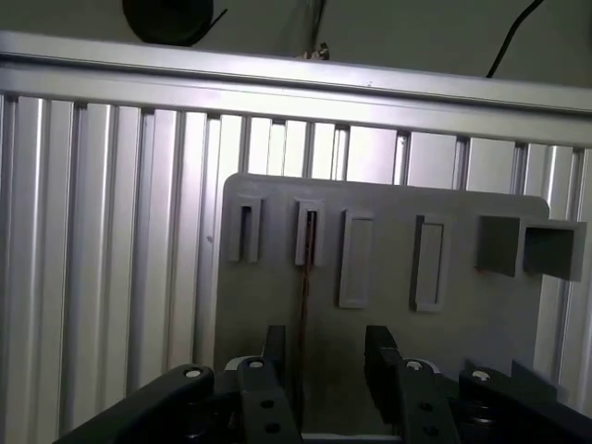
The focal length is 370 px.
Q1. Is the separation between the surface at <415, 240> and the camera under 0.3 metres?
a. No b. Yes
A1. b

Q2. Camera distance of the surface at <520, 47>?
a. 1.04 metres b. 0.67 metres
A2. a

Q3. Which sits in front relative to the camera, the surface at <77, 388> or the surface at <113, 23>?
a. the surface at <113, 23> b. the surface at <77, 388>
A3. b

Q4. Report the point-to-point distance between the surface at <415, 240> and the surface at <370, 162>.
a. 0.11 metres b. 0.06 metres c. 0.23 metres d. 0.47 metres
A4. b

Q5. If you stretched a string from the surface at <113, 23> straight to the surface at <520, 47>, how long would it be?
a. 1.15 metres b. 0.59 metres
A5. a

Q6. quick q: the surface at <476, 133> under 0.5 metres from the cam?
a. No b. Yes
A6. b

